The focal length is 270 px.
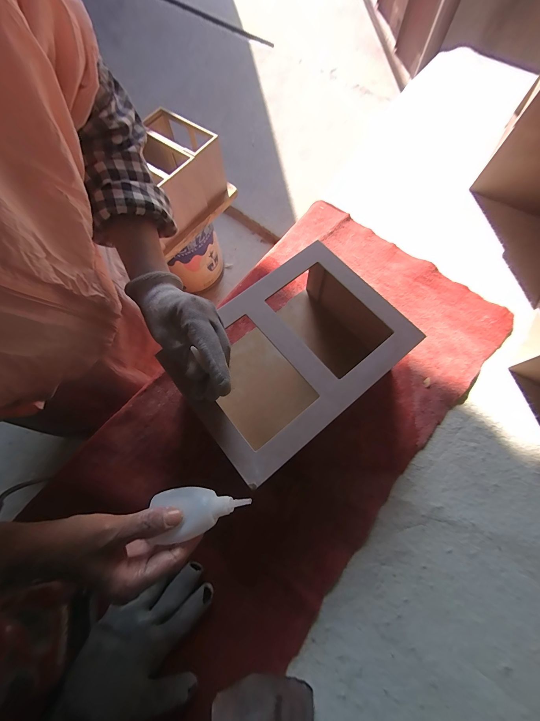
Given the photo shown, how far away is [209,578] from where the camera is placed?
345 millimetres

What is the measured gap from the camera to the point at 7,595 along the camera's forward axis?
28.1cm

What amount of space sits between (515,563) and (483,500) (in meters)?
0.077

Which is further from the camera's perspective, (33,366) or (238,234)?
(238,234)

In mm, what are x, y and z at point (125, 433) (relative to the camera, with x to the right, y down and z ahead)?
(-220, 111, 417)

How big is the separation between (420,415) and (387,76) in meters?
2.306

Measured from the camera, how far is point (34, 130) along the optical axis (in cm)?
18.2

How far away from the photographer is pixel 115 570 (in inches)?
8.60

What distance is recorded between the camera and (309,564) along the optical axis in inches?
13.96

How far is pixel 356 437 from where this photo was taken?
40.2 cm

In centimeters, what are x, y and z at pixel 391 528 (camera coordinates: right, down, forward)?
(16.5, 22.9, 37.2)

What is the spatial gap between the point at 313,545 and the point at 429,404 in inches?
10.47

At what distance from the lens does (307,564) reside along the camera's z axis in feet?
1.164

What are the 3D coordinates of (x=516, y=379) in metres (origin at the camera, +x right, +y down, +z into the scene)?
(0.398, 0.030, 0.441)

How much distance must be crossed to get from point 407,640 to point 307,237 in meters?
0.624

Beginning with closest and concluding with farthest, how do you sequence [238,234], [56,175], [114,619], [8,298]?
[8,298] → [56,175] → [114,619] → [238,234]

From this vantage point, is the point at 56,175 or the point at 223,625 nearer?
the point at 56,175

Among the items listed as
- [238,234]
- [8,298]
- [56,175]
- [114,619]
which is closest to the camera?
[8,298]

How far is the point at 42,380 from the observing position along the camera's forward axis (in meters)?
0.250

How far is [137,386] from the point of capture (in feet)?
1.810

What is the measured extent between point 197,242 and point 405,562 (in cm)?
120.9

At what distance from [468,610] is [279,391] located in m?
0.359

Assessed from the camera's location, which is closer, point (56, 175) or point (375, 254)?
point (56, 175)
